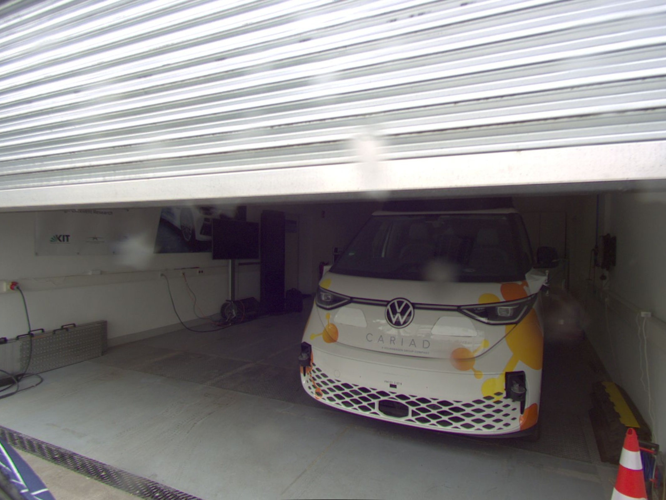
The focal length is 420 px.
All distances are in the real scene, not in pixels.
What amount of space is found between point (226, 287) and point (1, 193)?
5357 mm

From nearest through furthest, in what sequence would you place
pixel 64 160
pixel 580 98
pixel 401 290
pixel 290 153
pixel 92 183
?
1. pixel 580 98
2. pixel 290 153
3. pixel 92 183
4. pixel 64 160
5. pixel 401 290

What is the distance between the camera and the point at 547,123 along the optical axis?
1.33 m

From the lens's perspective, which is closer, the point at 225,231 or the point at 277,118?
the point at 277,118

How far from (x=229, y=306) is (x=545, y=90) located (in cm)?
703

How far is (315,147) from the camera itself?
1517 millimetres

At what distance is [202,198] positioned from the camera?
6.20 feet

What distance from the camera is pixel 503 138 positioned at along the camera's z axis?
4.30 feet

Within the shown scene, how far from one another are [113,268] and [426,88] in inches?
219

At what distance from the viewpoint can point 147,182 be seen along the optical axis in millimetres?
2125

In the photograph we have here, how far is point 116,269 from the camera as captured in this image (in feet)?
19.2

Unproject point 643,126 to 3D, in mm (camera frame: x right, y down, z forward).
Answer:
(940, -363, 1250)

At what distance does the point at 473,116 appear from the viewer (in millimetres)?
1377

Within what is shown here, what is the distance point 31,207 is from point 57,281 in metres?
3.01

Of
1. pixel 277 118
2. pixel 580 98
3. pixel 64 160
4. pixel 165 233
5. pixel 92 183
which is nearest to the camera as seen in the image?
pixel 580 98

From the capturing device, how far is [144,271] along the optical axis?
6285 millimetres

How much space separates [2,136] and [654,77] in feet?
11.0

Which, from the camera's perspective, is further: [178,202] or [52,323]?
[52,323]

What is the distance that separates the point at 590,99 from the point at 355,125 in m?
0.71

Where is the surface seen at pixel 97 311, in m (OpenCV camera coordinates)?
(-3.15, 0.80, 5.58)

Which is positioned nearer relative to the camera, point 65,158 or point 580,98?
point 580,98

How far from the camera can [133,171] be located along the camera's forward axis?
85.8 inches

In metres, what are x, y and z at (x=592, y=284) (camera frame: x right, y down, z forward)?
(3.37, 0.43, 5.37)
